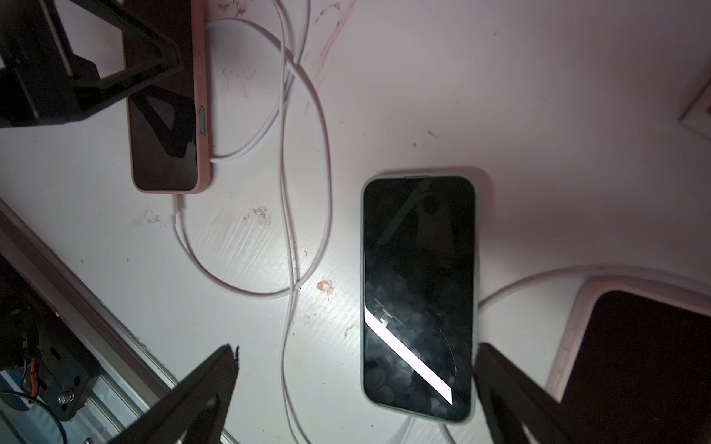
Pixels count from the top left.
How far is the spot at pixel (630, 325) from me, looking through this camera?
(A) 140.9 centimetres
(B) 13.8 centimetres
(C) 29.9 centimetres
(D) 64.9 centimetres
B
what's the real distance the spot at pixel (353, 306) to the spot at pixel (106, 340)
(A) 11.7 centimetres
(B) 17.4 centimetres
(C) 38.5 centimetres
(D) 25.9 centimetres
D
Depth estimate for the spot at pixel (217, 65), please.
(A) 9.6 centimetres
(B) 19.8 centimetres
B
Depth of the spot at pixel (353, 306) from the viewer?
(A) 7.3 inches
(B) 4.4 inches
A
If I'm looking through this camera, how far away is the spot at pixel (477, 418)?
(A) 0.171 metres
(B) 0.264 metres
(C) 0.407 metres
A
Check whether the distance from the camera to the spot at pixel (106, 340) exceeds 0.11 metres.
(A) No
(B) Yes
B
